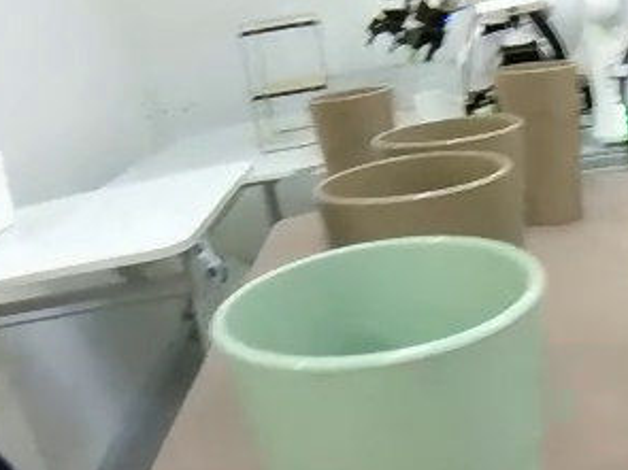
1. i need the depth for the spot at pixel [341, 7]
3.43 metres
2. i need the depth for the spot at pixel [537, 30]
0.93 metres
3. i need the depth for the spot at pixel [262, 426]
0.18 metres
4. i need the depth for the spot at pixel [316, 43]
2.17 metres
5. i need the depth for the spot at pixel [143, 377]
2.60 metres
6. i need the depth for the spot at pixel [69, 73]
2.64 metres
